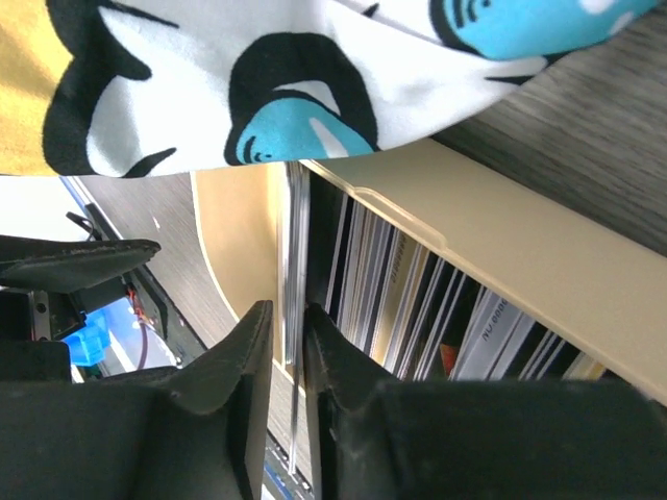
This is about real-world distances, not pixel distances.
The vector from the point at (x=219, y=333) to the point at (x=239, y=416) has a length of 32.3cm.
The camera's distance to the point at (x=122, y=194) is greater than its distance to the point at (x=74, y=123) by 36.4cm.
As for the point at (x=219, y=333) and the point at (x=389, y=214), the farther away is the point at (x=219, y=333).
